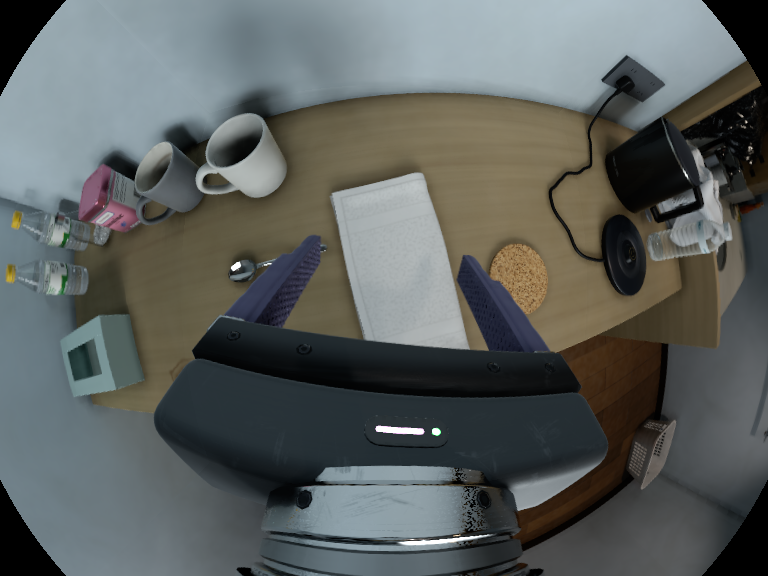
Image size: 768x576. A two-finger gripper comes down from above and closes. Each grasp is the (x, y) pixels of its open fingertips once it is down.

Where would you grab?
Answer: [[217, 177], [273, 129]]

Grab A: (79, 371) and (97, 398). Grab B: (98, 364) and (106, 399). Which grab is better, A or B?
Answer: B

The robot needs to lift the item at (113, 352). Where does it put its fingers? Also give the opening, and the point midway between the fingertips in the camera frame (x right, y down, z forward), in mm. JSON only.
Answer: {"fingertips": [[97, 366], [106, 399]], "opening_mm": 63, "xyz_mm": [-519, 174, 243]}

